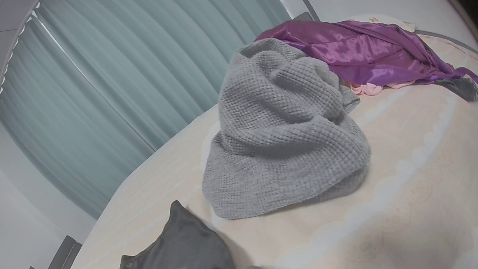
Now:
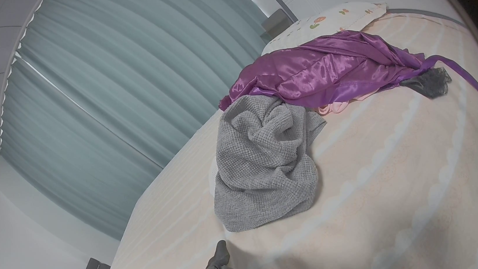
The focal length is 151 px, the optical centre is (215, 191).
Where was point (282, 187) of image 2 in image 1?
[329, 138]
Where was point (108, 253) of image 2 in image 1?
[84, 232]
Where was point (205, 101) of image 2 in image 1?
[212, 89]
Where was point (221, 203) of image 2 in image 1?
[213, 175]
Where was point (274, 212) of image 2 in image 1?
[305, 187]
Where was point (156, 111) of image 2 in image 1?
[160, 90]
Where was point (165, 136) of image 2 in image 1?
[164, 118]
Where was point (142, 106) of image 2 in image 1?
[146, 83]
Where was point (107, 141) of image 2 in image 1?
[103, 115]
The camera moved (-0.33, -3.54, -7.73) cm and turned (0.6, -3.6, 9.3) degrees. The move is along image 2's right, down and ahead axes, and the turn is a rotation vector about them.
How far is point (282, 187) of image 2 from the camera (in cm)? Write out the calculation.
Same point in image 1: (329, 138)
Lens distortion: too large to triangulate
Depth by eye ≈ 14.6 cm
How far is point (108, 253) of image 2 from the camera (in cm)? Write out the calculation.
Same point in image 1: (84, 232)
Lens distortion: too large to triangulate
Depth by eye ≈ 204.1 cm
